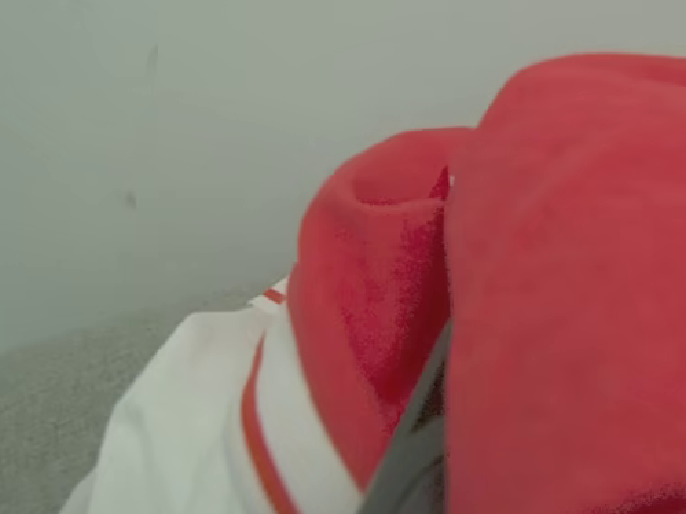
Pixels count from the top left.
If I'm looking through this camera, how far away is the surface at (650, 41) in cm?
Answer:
Approx. 51.4 cm
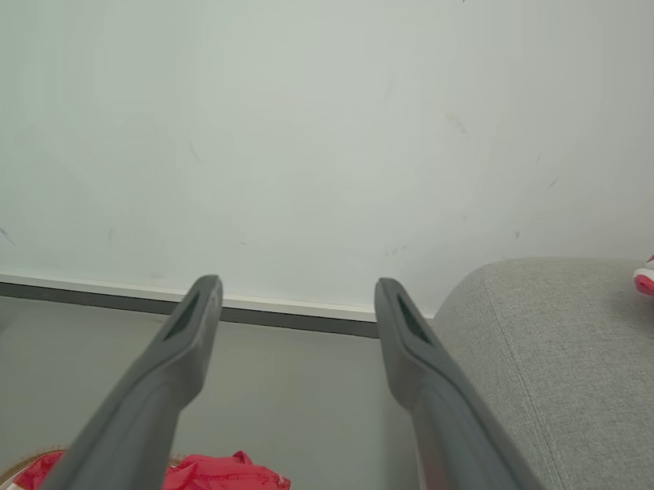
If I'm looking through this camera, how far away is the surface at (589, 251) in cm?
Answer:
Approx. 67.3 cm
